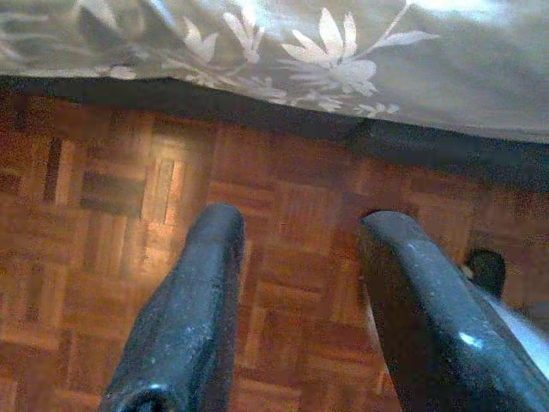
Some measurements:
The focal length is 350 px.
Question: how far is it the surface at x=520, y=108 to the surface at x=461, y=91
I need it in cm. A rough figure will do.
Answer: Approximately 6 cm

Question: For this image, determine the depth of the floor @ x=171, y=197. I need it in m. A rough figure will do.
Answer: Approximately 0.72 m

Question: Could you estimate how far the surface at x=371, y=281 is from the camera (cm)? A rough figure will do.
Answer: Approximately 9 cm

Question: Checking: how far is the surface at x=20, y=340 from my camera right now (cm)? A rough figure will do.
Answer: Approximately 79 cm

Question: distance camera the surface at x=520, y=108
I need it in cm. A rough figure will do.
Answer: Approximately 31 cm

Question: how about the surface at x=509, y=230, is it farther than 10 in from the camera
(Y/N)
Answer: Y

